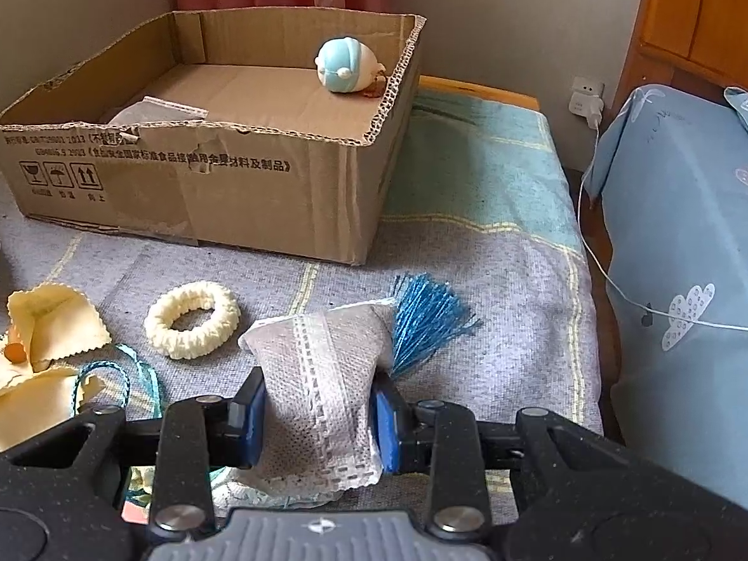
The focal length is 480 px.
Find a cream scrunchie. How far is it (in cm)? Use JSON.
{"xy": [208, 295], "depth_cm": 23.8}
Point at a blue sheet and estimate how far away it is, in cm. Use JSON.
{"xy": [698, 218], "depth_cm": 52.7}
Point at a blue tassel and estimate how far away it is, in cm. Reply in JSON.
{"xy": [430, 316], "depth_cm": 22.9}
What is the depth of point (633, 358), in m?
0.647
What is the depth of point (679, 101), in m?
0.711
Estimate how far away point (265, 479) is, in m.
0.122
